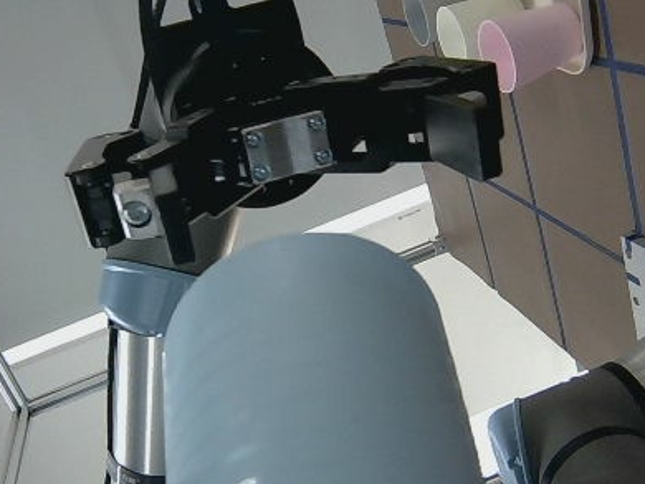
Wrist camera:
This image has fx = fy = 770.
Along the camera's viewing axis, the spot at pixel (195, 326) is 16.3 cm out.
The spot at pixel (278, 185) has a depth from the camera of 35.1 cm.
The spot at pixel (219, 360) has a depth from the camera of 15.1 cm.
